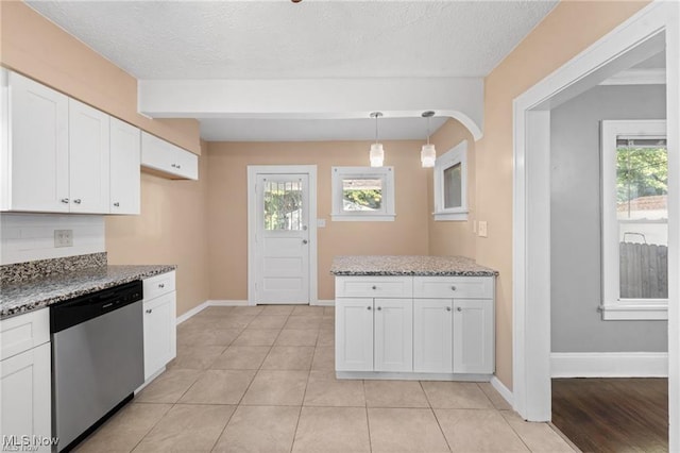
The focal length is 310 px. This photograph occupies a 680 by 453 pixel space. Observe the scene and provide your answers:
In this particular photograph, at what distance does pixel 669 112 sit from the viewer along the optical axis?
1039 mm

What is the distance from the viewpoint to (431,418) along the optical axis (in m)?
2.00

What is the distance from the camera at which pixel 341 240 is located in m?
4.59

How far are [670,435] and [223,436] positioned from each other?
6.75 feet

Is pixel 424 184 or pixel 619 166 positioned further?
pixel 424 184

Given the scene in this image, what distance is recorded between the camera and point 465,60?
2.28 meters

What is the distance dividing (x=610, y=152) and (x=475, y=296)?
167cm

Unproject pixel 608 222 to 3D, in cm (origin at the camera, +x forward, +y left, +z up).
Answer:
(257, -223, 3)

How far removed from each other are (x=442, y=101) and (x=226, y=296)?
390cm

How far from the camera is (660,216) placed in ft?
8.43

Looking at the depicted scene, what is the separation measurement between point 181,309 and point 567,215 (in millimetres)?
4277

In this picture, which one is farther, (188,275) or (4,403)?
(188,275)

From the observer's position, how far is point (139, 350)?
218 cm

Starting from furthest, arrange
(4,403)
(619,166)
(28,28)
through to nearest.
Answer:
1. (619,166)
2. (28,28)
3. (4,403)

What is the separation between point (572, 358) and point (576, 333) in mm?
215

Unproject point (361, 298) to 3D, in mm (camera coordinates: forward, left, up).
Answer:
(2441, -172, -567)

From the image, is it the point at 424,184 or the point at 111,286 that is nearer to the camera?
the point at 111,286

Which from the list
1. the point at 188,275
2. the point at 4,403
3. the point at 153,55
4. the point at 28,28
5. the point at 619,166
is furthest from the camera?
the point at 188,275

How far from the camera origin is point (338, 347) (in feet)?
8.09

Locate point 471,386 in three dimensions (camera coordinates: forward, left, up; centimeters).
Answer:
(239, -101, -124)

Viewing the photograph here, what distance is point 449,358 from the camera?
7.93 ft

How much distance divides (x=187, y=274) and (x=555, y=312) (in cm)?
409

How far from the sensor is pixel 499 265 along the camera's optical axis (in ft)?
7.64
